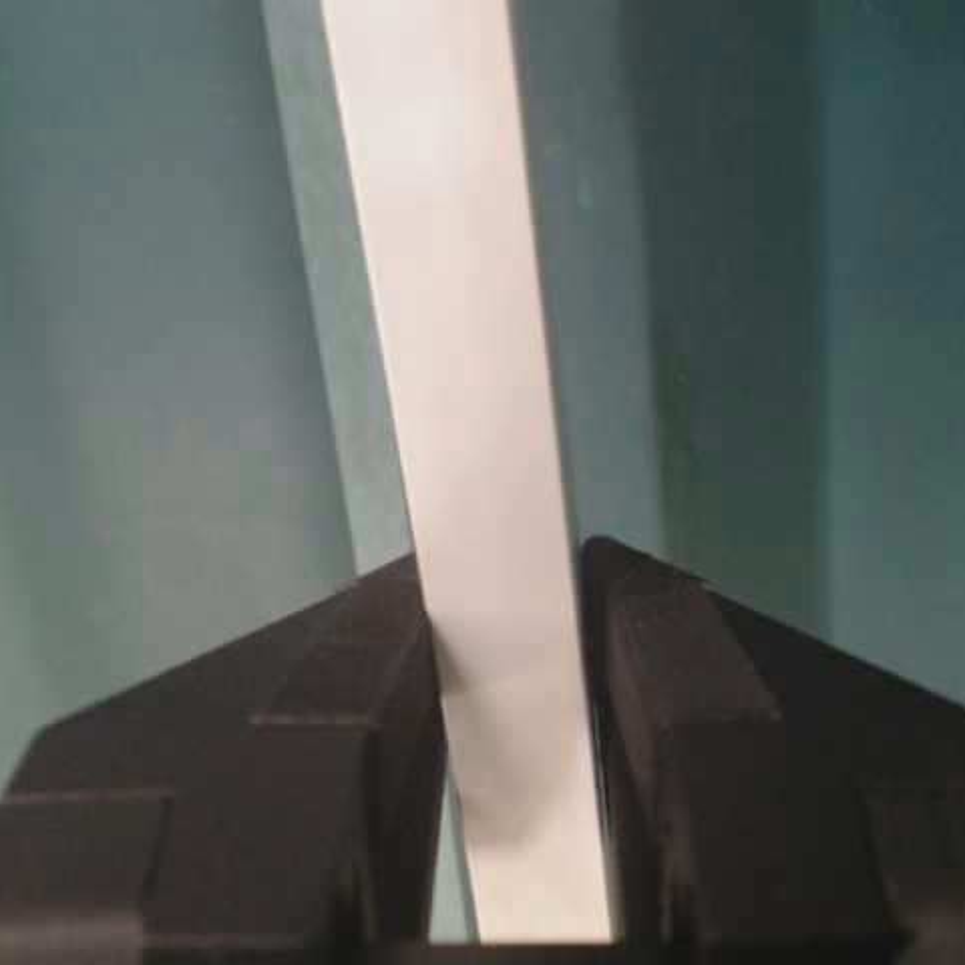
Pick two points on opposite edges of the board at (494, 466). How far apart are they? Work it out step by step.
Real size: about 1.5 cm
Endpoints: (403, 478), (559, 458)
Apparent size = sqrt((559 - 403)^2 + (478 - 458)^2) = 157 px
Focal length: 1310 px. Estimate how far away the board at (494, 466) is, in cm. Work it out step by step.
Depth = focal length * real size / apparent size = 1310 * 1.5 / 157 = 12.5 cm
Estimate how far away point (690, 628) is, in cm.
11.4
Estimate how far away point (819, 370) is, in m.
0.245
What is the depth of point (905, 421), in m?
0.249
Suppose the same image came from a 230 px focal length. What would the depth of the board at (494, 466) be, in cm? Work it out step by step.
Depth = focal length * real size / apparent size = 230 * 1.5 / 157 = 2.2 cm
